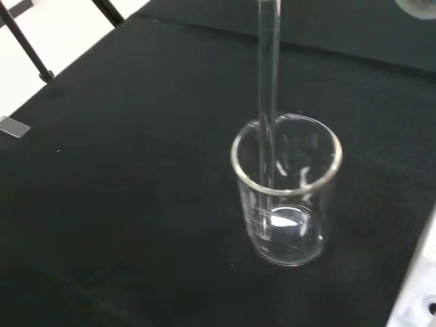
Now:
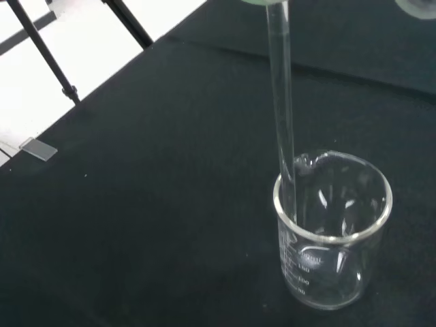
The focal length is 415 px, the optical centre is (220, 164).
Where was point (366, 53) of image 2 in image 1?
[333, 27]
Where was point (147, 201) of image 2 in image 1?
[119, 174]
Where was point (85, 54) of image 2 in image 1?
[63, 40]
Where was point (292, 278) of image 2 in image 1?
[256, 237]
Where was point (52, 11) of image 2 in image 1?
out of view
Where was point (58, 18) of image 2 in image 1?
[35, 5]
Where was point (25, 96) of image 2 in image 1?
[3, 84]
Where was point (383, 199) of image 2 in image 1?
[335, 155]
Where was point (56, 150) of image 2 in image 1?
[29, 127]
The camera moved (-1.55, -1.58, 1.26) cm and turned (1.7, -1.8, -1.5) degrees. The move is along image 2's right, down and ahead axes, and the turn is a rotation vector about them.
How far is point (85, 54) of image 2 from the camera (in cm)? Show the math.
Same point in image 1: (63, 40)
Lens distortion: small
With the camera's turn undone = (63, 40) rotated by (-1.7, 1.8, 1.5) degrees = (82, 51)
Shift in x = 82 - 85 = -3 px, too small to triangulate
Depth by eye ≈ 196.2 cm
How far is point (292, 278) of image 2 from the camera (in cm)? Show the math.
Same point in image 1: (256, 237)
Lens distortion: small
With the camera's turn undone = (256, 237) rotated by (-1.7, 1.8, 1.5) degrees = (267, 251)
Shift in y = 251 - 278 = -27 px
Pixels from centre = 251 - 164 = 87 px
Depth = (focal length * move down - pixels from centre * move ahead) / shift = (415 * (-1.58) - 87 * 1.26) / (-27) = (-655.7 - 109.62) / (-27) = -765.32 / (-27) = 28.3 cm
